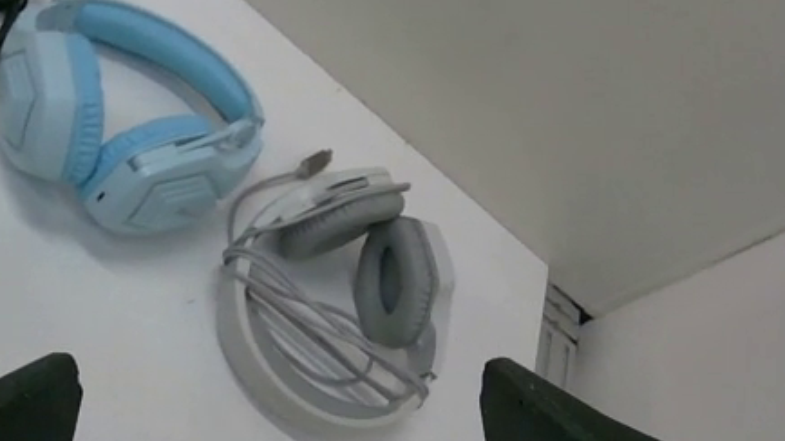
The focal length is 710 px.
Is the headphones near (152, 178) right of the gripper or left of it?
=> left
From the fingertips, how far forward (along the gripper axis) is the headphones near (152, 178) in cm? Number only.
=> 26.9
